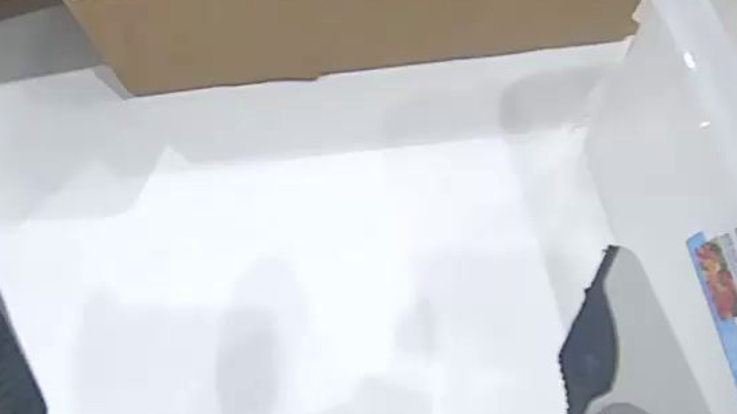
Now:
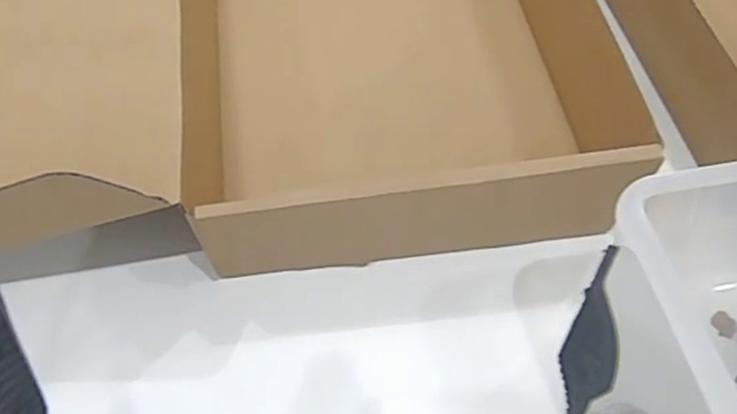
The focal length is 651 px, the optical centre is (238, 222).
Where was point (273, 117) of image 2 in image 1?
out of view
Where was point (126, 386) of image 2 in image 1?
[14, 229]
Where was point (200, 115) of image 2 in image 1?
out of view
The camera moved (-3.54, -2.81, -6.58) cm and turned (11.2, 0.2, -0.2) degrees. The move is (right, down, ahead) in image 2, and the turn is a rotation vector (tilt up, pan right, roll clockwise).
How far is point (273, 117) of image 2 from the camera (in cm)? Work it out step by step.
In image 1: out of view, so can't triangulate
Depth by eye ≈ 39.7 cm
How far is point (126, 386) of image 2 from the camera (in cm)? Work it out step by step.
In image 1: (14, 229)
Lens distortion: small
Without the rotation = (14, 229) rotated by (-11.2, -0.2, 0.2) degrees = (6, 357)
Disparity in x = 6 - 126 = -120 px
Pixels from centre = 6 - 238 = -232 px
Depth = (focal length · move right - pixels from centre · move ahead) / disparity = (651 · (-3.54) - (-232) · (-6.58)) / (-120) = (-2304.54 - 1526.56) / (-120) = -3831.1 / (-120) = 31.9 cm
